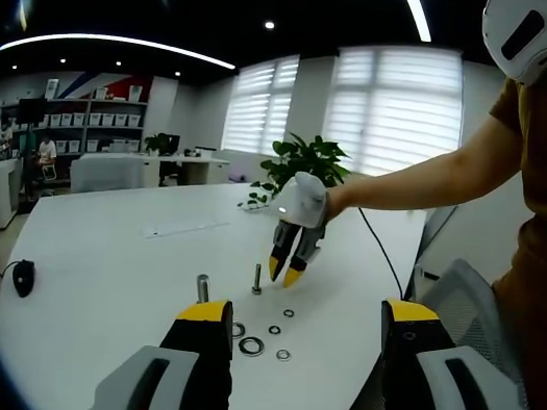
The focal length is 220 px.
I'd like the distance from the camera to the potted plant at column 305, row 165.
98.3 cm
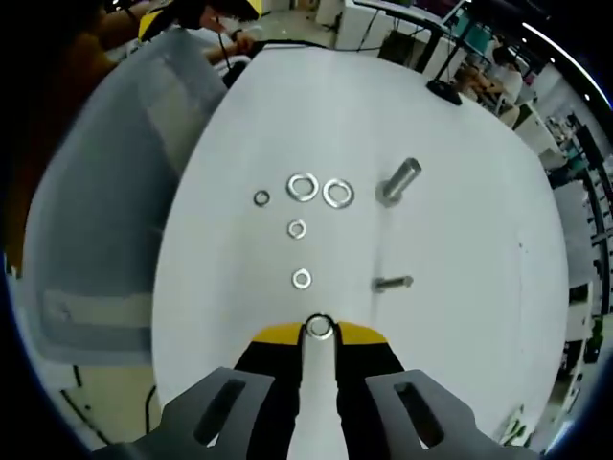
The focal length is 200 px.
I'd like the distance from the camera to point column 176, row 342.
15.7 cm
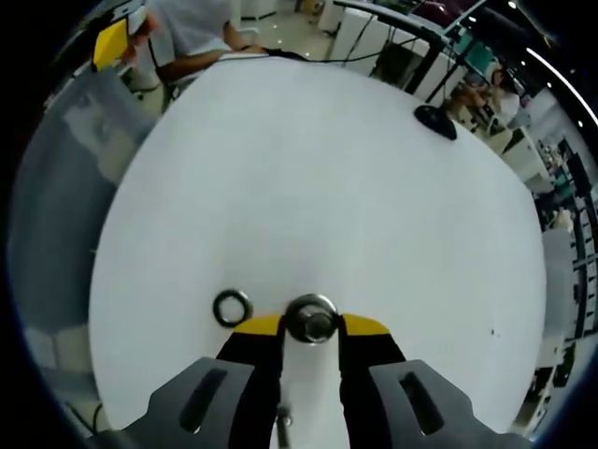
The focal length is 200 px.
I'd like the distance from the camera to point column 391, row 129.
25.4 cm
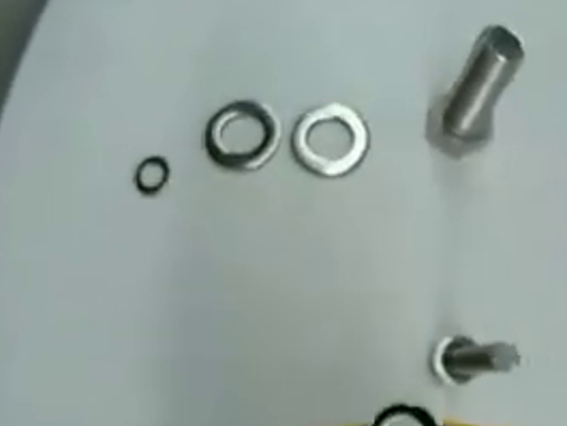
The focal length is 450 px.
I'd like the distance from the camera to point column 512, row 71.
14.3 cm
